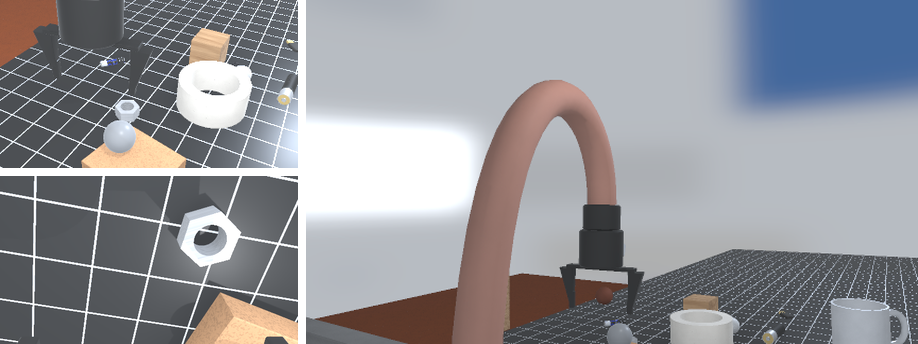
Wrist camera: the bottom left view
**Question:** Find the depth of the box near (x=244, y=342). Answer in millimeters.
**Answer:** 167 millimeters, roughly.

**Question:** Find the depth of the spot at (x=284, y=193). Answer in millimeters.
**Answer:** 154 millimeters, roughly.

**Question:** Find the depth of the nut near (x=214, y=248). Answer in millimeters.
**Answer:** 158 millimeters, roughly.

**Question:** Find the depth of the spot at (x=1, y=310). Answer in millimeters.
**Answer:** 183 millimeters, roughly.

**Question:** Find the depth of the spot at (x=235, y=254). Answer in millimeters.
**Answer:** 171 millimeters, roughly.

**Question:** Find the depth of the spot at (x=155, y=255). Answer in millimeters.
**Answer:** 169 millimeters, roughly.

